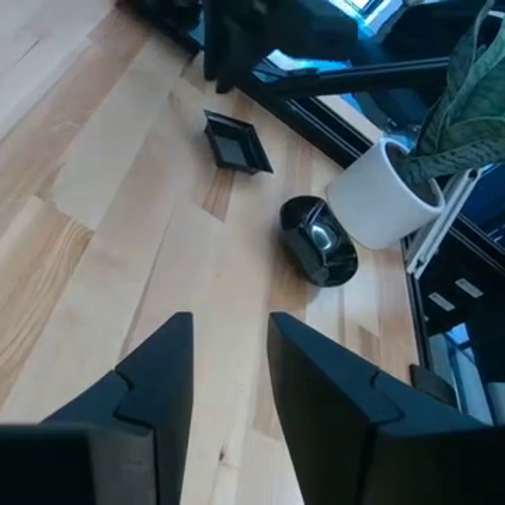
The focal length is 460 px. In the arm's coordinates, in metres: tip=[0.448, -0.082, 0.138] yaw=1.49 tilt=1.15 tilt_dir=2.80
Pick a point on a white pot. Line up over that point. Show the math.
White pot: at (378, 208)
Where the gripper would land: (52, 484)
Offset right in the picture ≈ 0.255 m
Offset up in the picture ≈ 0.279 m
Picture right, in the arm's axes = (cos(yaw), sin(yaw)) = (cos(1.49), sin(1.49)) = (0.081, 0.997)
Picture up, in the arm's axes = (-sin(yaw), cos(yaw)) = (-0.997, 0.081)
Move = offset right × picture right + offset up × picture up = 0.255 × (0.081, 0.997) + 0.279 × (-0.997, 0.081) = (-0.258, 0.277) m
Goal = tip + move = (0.448, -0.082) + (-0.258, 0.277) = (0.190, 0.195) m
Distance to move = √((-0.258)² + 0.277²) = 0.379 m
Already lined up (within 0.02 m)? 0.379 ≥ 0.02, so no
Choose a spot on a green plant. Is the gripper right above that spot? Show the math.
Green plant: at (490, 121)
Where the gripper would land: (52, 484)
Offset right in the picture ≈ 0.261 m
Offset up in the picture ≈ 0.278 m
Picture right, in the arm's axes = (cos(yaw), sin(yaw)) = (cos(1.49), sin(1.49)) = (0.081, 0.997)
Picture up, in the arm's axes = (-sin(yaw), cos(yaw)) = (-0.997, 0.081)
Move = offset right × picture right + offset up × picture up = 0.261 × (0.081, 0.997) + 0.278 × (-0.997, 0.081) = (-0.256, 0.283) m
Goal = tip + move = (0.448, -0.082) + (-0.256, 0.283) = (0.192, 0.201) m
Distance to move = √((-0.256)² + 0.283²) = 0.382 m
Lined up (within 0.02 m)? 0.382 ≥ 0.02, so no
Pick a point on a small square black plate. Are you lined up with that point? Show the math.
Small square black plate: at (237, 147)
Where the gripper would land: (52, 484)
Offset right in the picture ≈ 0.107 m
Offset up in the picture ≈ 0.305 m
Picture right, in the arm's axes = (cos(yaw), sin(yaw)) = (cos(1.49), sin(1.49)) = (0.081, 0.997)
Picture up, in the arm's axes = (-sin(yaw), cos(yaw)) = (-0.997, 0.081)
Move = offset right × picture right + offset up × picture up = 0.107 × (0.081, 0.997) + 0.305 × (-0.997, 0.081) = (-0.295, 0.131) m
Goal = tip + move = (0.448, -0.082) + (-0.295, 0.131) = (0.153, 0.049) m
Distance to move = √((-0.295)² + 0.131²) = 0.323 m
Lined up (within 0.02 m)? 0.323 ≥ 0.02, so no
